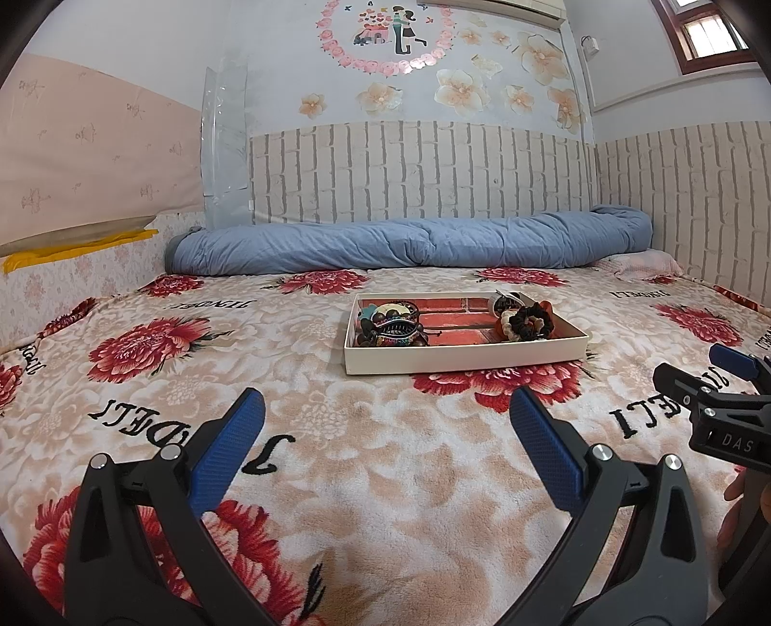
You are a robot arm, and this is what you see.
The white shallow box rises 3 centimeters from the bed.
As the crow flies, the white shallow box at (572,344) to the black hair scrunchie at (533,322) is 6 centimeters.
